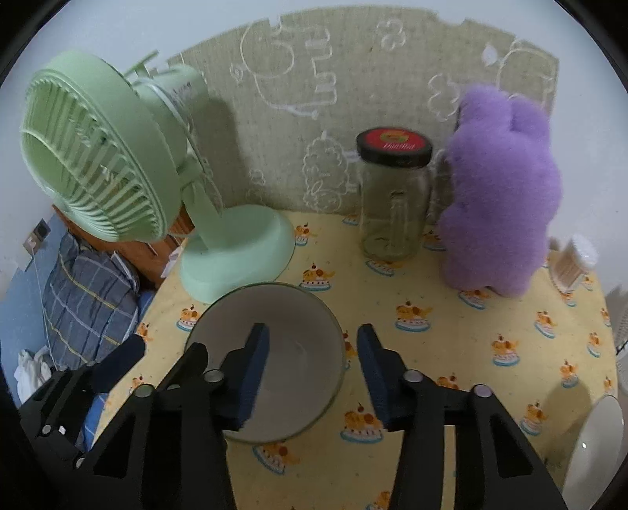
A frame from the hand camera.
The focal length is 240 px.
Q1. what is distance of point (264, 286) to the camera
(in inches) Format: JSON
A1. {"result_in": 7.8}

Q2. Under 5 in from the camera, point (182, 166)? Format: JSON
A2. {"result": false}

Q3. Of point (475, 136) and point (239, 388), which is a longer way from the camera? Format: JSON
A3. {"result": "point (475, 136)"}

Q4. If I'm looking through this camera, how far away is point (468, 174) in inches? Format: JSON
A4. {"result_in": 7.0}

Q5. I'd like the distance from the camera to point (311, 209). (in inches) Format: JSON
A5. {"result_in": 14.1}

